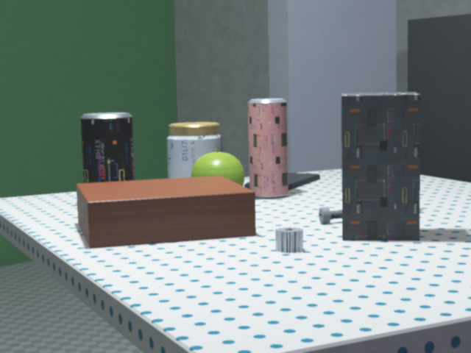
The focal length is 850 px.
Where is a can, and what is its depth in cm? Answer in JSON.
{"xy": [107, 147], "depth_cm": 107.1}
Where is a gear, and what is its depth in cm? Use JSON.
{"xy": [289, 240], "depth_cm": 81.0}
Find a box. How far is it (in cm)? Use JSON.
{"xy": [164, 211], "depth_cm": 86.7}
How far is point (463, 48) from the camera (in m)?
1.39
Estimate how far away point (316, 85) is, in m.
2.46
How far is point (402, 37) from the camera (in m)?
3.77
